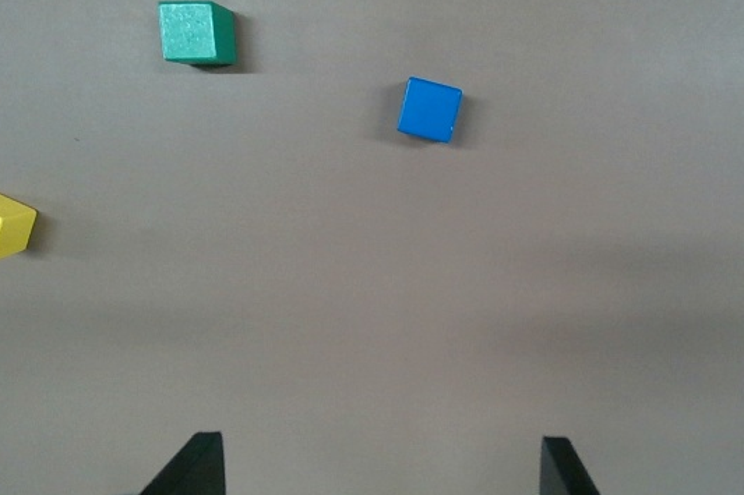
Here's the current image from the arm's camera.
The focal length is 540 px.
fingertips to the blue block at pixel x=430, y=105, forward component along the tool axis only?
Looks like 34.8 centimeters.
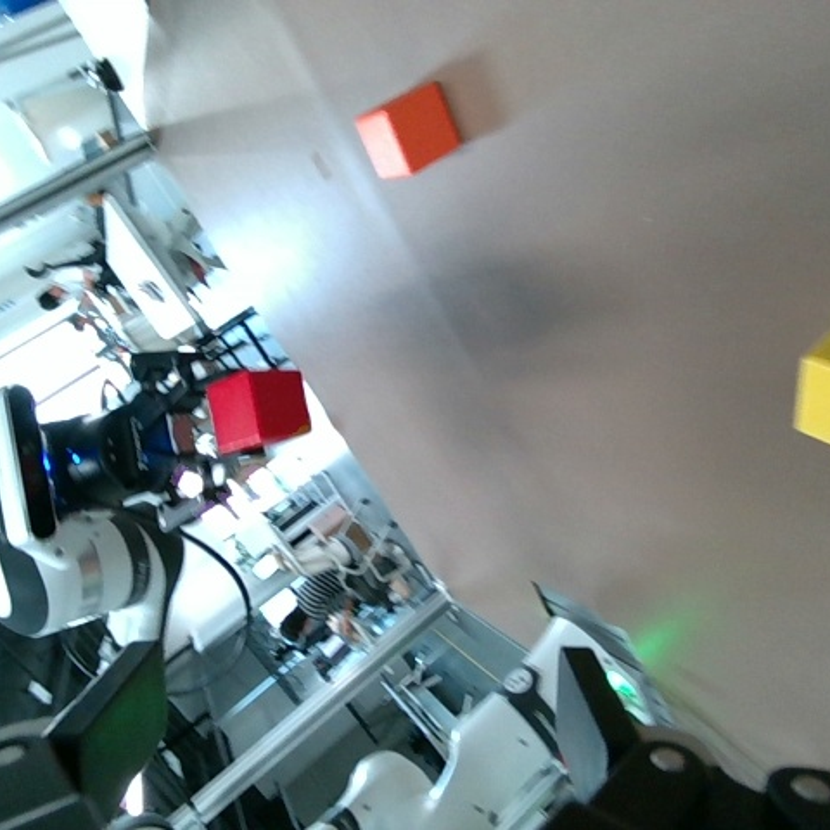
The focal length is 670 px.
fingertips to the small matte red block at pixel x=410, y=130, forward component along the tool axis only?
Looks like 32.9 centimeters.
